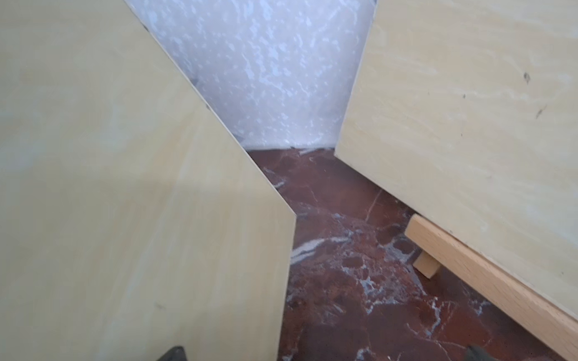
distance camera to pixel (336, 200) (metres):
0.331
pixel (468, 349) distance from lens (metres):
0.081
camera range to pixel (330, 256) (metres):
0.274
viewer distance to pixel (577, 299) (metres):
0.143
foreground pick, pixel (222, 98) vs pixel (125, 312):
pixel (125, 312)
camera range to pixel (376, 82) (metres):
0.262
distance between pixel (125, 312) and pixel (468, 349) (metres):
0.118
